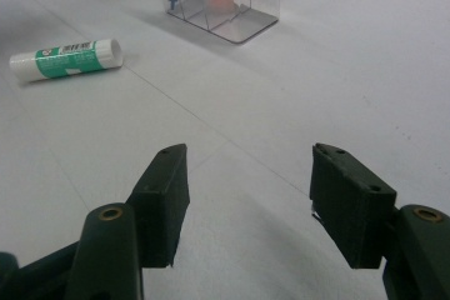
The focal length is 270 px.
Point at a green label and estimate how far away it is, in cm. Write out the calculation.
Location: (70, 59)
Endpoints: (66, 47), (70, 74)
Apparent size = √((70 - 66)² + (74 - 47)²) = 27 px
Actual size ≈ 2.3 cm
Distance = focal length · actual size / apparent size = 270 · 2.3 / 27 = 23.0 cm
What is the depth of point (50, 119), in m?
0.222
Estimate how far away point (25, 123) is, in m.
0.224
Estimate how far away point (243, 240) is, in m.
0.138
